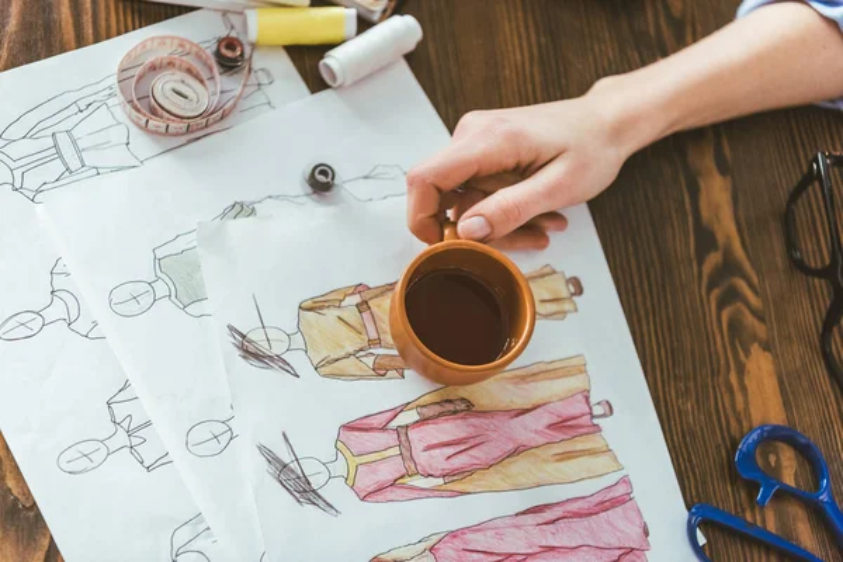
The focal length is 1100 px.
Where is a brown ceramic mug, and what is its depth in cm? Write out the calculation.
Pixel: (492, 280)
Opposite edges: (425, 375), (496, 250)
Apparent size = sqrt((496 - 425)^2 + (375 - 250)^2) = 144 px
Physical size: about 7.8 cm
Distance = focal length * physical size / apparent size = 1100 * 7.8 / 144 = 59.6 cm
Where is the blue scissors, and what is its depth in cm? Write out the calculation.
Pixel: (769, 491)
Opposite edges: (689, 537), (826, 465)
Apparent size = sqrt((826 - 689)^2 + (537 - 465)^2) = 155 px
Physical size: about 9.2 cm
Distance = focal length * physical size / apparent size = 1100 * 9.2 / 155 = 65.3 cm
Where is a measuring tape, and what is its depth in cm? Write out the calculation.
Pixel: (183, 83)
Opposite edges: (120, 96), (250, 69)
Apparent size = sqrt((250 - 120)^2 + (96 - 69)^2) = 133 px
Physical size: about 7.9 cm
Distance = focal length * physical size / apparent size = 1100 * 7.9 / 133 = 65.3 cm
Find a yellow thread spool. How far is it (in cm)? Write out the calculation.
Pixel: (301, 25)
Opposite edges: (246, 25), (356, 24)
Apparent size = sqrt((356 - 246)^2 + (25 - 24)^2) = 110 px
Physical size: about 6.6 cm
Distance = focal length * physical size / apparent size = 1100 * 6.6 / 110 = 66.0 cm
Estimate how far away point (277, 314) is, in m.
0.62
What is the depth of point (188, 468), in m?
0.60
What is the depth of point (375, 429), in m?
0.62
